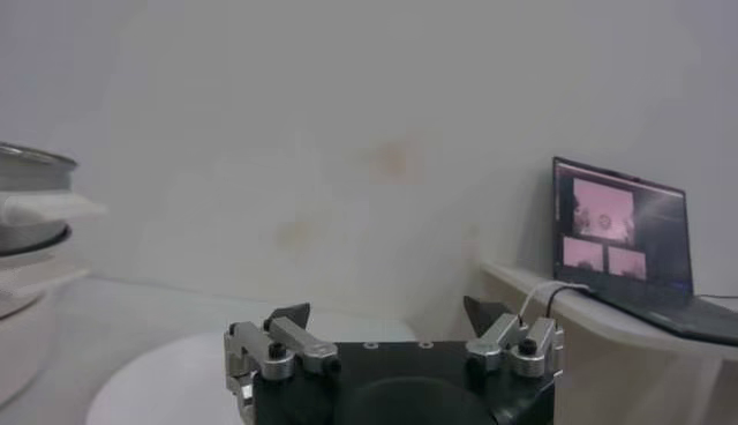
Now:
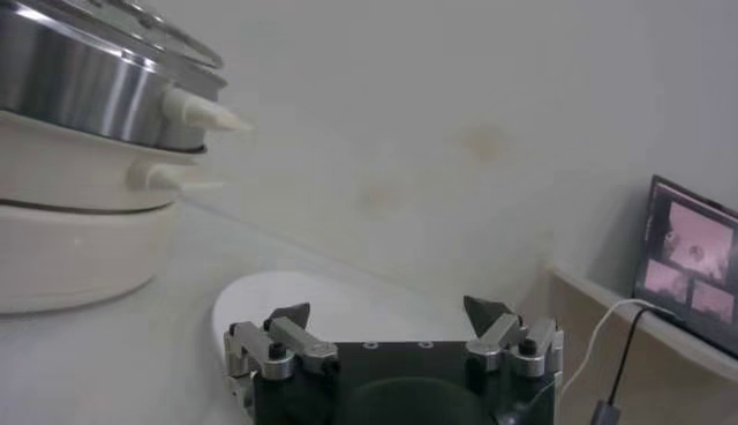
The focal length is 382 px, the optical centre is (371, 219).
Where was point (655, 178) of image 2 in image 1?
[555, 159]
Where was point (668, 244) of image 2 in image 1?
[578, 219]
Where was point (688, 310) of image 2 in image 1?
[607, 276]
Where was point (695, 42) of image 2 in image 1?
[560, 31]
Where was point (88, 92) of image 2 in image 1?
out of view
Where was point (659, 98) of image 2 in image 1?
[541, 86]
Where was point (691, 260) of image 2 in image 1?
[601, 229]
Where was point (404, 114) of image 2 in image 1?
[303, 147]
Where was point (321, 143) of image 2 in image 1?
[226, 191]
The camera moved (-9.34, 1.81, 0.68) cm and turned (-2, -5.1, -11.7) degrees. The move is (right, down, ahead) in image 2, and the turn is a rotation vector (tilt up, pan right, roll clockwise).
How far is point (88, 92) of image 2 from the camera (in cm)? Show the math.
Same point in image 1: out of view, so can't triangulate
Depth ≈ 24.5 cm
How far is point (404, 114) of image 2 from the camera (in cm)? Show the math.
Same point in image 1: (303, 147)
Lens distortion: small
With the camera's turn undone = (303, 147) rotated by (2, 5.1, 11.7) degrees = (354, 125)
Disparity in x = 354 − 404 = -50 px
Pixels from centre = 354 − 371 = -17 px
Depth = (focal length × move right − pixels from centre × move ahead) ÷ disparity = (382 × (-9.34) − (-17) × 0.68) ÷ (-50) = (-3567.88 − (-11.56)) ÷ (-50) = -3556.32 ÷ (-50) = 71.1 cm
